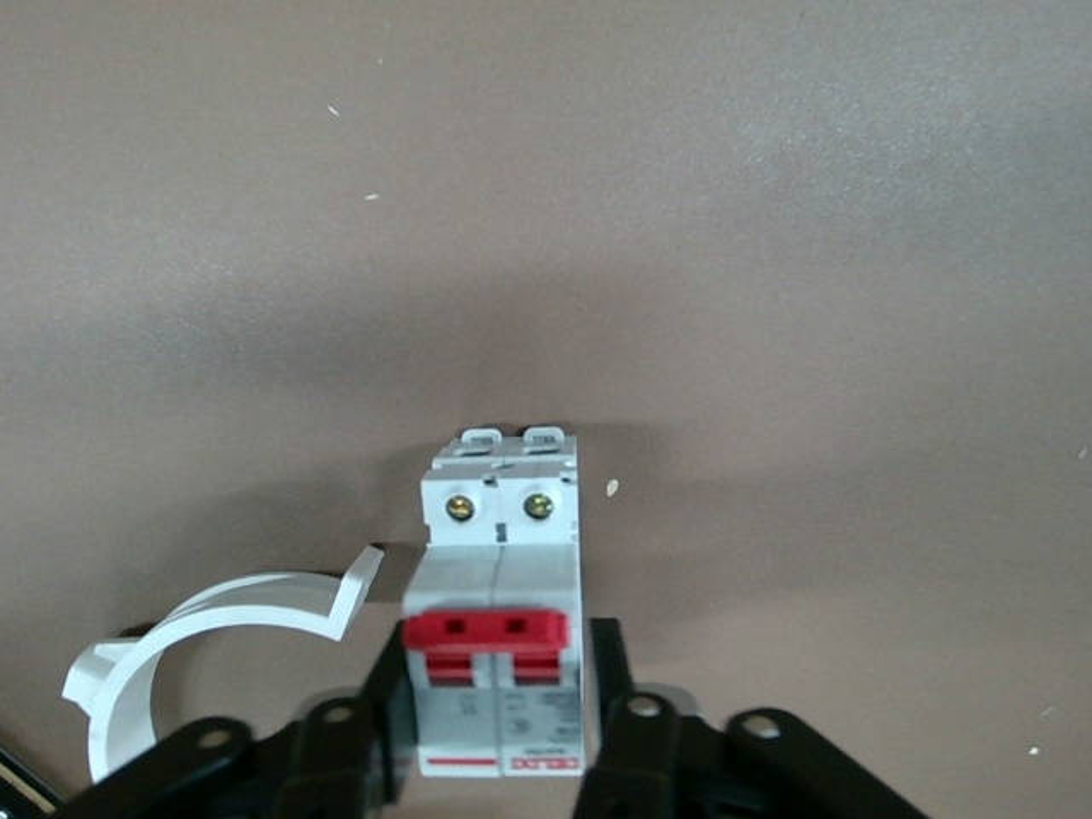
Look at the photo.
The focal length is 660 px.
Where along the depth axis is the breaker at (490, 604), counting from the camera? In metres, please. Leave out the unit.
0.134

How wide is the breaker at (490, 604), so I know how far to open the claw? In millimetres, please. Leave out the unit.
36

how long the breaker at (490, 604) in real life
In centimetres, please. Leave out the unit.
8.6

